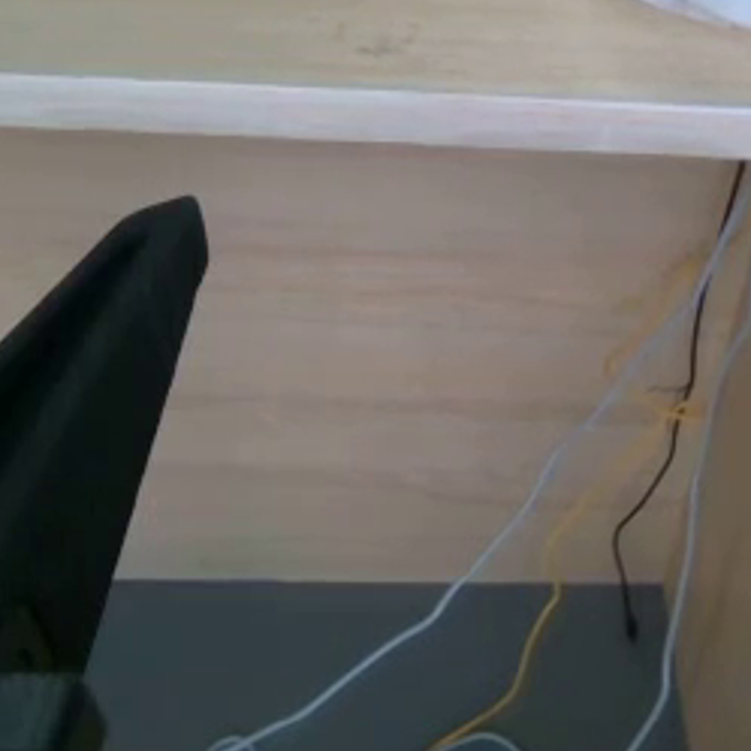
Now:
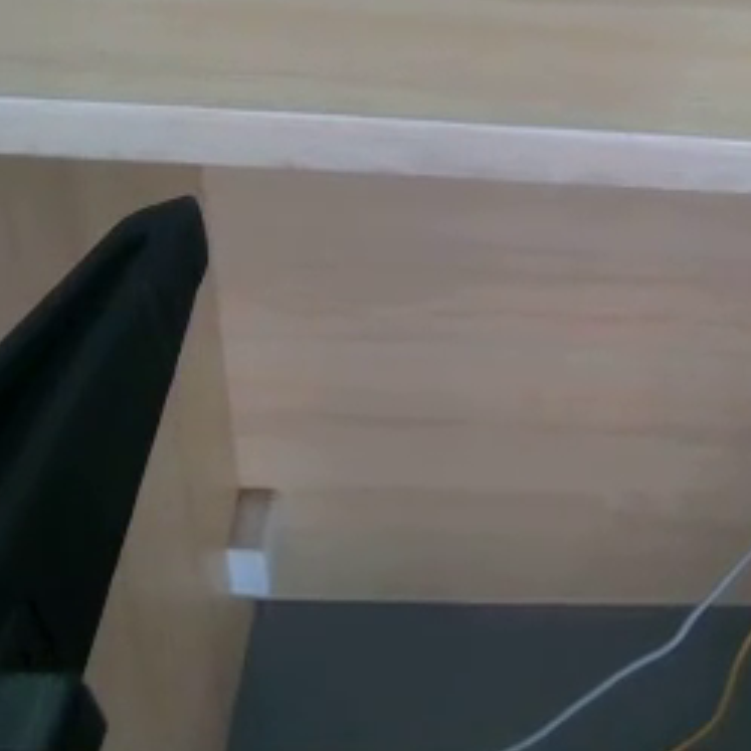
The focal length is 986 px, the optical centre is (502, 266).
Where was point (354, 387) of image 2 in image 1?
hidden
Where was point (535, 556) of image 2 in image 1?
[337, 525]
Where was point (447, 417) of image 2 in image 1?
[219, 383]
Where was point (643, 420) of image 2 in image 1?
[415, 390]
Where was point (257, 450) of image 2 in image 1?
hidden
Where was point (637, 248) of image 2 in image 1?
[370, 216]
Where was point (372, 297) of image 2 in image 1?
hidden
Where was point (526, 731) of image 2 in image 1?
[314, 696]
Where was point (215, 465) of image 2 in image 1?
out of view
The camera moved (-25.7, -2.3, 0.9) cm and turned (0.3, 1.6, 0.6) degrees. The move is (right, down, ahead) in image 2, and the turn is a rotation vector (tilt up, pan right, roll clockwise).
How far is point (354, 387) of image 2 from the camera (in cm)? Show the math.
Match in image 1: hidden, so can't triangulate
Estimated depth ≈ 94.5 cm
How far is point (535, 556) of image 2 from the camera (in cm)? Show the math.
Match in image 1: (337, 525)
Lens distortion: small
Without the rotation = (337, 525) rotated by (-0.3, -1.6, -0.6) degrees = (311, 534)
Parallax in x = 311 - 535 = -224 px
Pixels from centre = 311 - 502 = -191 px
Depth = (focal length × move right - pixels from centre × move ahead) / parallax = (986 × (-25.7) - (-191) × 0.9) / (-224) = (-25340.2 - (-171.9)) / (-224) = -25168.3 / (-224) = 112.4 cm
